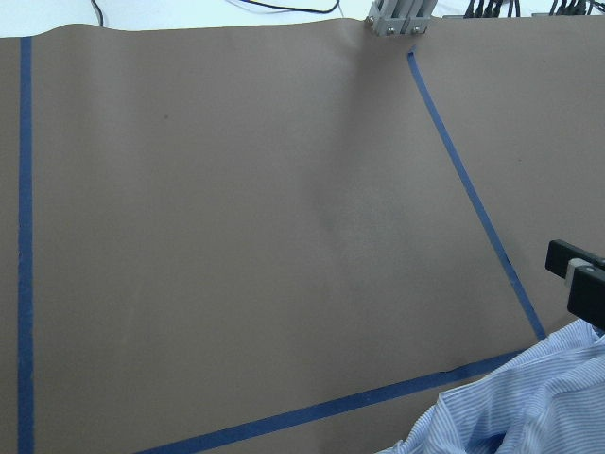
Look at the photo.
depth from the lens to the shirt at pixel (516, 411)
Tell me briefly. Around 13.2 in.
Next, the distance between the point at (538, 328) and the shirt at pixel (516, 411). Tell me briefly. approx 3.2 in
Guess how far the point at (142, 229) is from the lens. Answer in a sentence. It's about 14.2 in away.
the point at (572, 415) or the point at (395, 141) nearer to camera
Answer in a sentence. The closer one is the point at (572, 415).
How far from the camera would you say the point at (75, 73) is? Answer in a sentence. Its depth is about 16.4 in.
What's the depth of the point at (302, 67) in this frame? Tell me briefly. Estimated at 18.5 in.
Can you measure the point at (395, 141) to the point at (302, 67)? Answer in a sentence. I'd say 5.0 in.
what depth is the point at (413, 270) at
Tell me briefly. Depth: 15.2 in.
